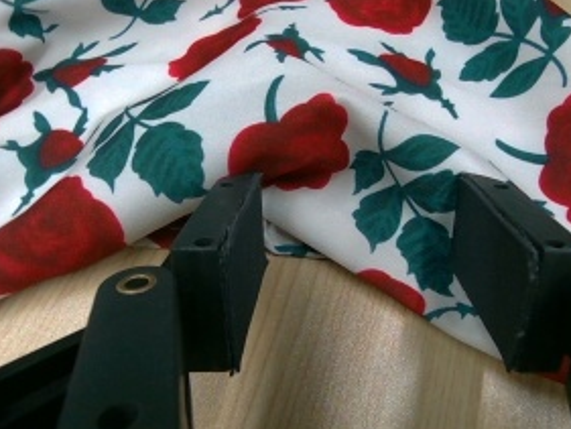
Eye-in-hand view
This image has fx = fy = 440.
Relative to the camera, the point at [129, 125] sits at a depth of 4.0 in.
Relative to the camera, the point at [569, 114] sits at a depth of 4.4 in.
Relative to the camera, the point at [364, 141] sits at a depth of 4.0 in.
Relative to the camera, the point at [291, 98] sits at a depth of 3.9 in.
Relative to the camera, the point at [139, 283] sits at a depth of 2.7 in.
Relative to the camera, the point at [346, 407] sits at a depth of 3.7 in.
